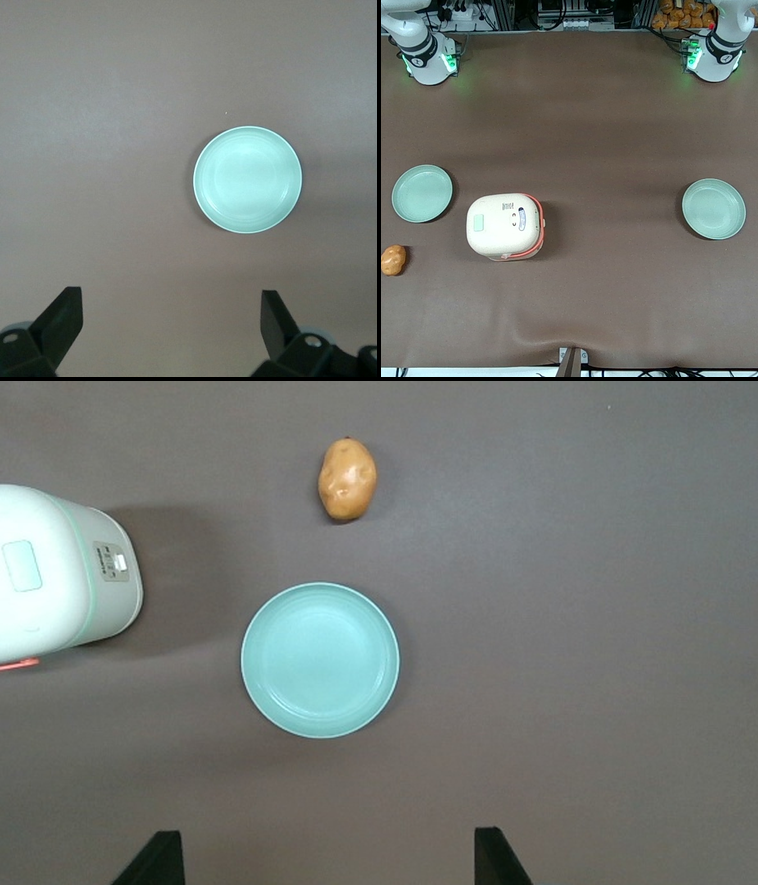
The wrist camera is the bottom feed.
Forward distance along the tool axis, fingertips to the cooker at x=25, y=577 (cm)? 30.7
how far left-right is the cooker at x=25, y=577 relative to the hand
Give it in cm. Positive means right. -30.3
Which way, up or down in the wrist camera picture, should the jaws move so they point straight at the cooker at x=25, y=577? up
